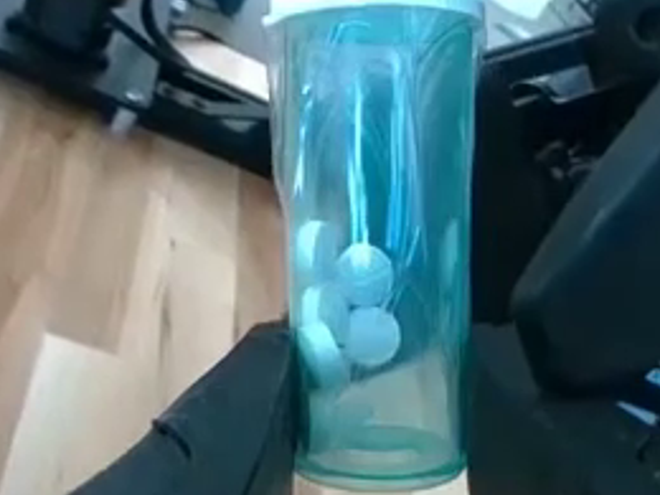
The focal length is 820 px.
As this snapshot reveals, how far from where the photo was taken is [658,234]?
101 mm

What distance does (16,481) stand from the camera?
0.964 ft

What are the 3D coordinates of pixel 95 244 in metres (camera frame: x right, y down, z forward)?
(-0.119, -0.002, 0.413)

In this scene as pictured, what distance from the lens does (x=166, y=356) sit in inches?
14.93

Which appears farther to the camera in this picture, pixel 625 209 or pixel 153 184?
pixel 153 184

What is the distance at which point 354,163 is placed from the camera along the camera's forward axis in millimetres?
100

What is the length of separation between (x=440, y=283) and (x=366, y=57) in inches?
1.14

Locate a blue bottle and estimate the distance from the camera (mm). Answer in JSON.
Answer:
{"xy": [379, 217], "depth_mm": 100}

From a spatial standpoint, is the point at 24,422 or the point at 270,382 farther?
the point at 24,422

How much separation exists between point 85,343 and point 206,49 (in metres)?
0.274

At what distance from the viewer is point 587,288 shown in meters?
0.098

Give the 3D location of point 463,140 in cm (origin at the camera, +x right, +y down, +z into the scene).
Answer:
(1.7, -1.3, 10.4)

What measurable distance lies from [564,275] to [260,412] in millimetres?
41

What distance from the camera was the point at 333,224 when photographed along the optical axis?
101mm

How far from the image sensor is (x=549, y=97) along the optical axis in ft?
0.550

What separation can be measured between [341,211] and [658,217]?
39 millimetres

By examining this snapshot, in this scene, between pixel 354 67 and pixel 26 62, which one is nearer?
pixel 354 67

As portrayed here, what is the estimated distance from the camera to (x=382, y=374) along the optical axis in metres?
0.100
